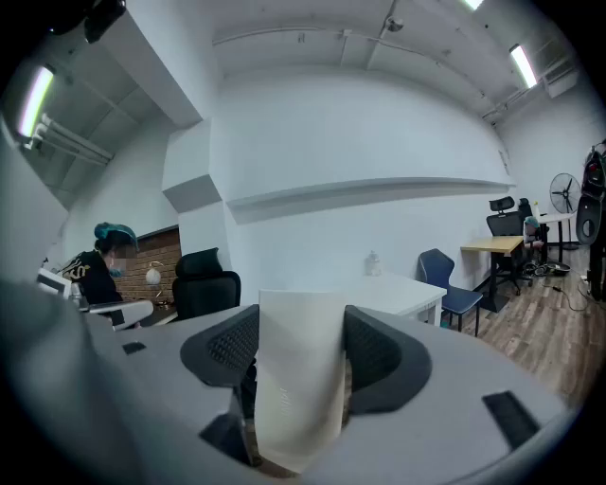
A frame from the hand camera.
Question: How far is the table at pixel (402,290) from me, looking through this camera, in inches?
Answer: Approx. 25.3 in

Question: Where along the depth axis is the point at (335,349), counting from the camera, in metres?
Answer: Approx. 0.081 m

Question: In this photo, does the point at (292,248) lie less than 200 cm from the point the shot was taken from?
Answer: Yes

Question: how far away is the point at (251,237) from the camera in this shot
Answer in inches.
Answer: Approx. 40.6 in

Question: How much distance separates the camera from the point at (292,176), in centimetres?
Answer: Approx. 88.7 cm

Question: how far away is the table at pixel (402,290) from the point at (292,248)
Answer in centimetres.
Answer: Approx. 75.2 cm

